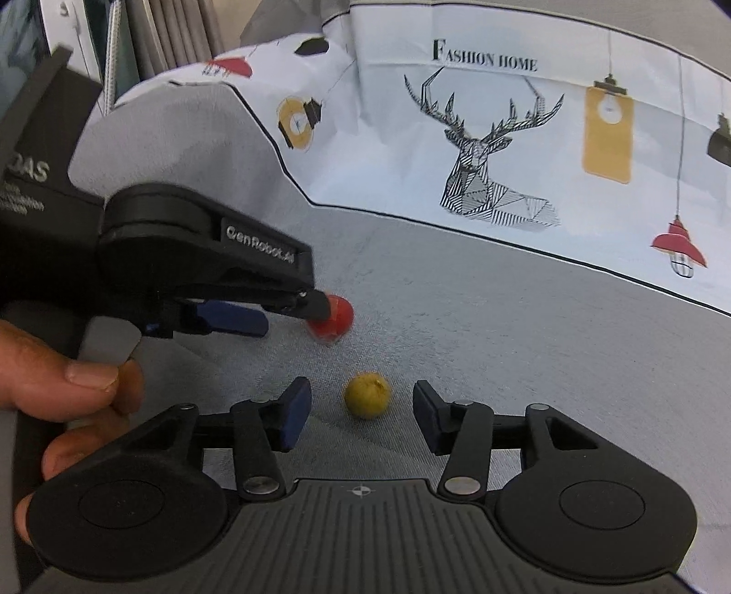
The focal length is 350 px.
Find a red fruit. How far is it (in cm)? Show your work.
Pixel: (328, 331)
Opposite edges: (316, 339), (347, 301)
Apparent size = √((347 − 316)² + (339 − 301)²) = 49 px
Physical size ≈ 3.3 cm
Distance from the camera = focal length × physical size ÷ apparent size = 350 × 3.3 ÷ 49 = 23.6 cm
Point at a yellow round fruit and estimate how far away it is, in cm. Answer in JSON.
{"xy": [366, 395], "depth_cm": 18.6}
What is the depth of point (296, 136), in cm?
33.3
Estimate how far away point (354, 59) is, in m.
0.37
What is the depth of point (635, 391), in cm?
17.4
